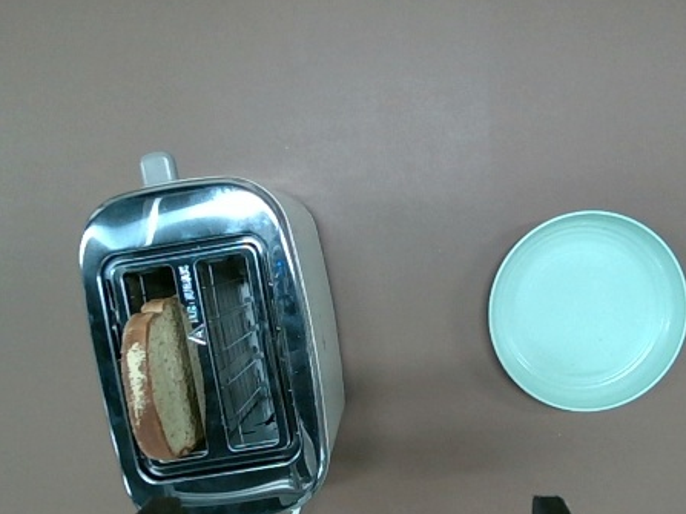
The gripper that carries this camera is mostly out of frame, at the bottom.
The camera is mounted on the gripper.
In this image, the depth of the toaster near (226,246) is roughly 41.0 centimetres.
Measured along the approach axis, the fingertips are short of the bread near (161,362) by 22.7 centimetres.
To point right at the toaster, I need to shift 10.7 centimetres to the left and 6.7 centimetres up.
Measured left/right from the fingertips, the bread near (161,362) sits 14.5 centimetres to the left.
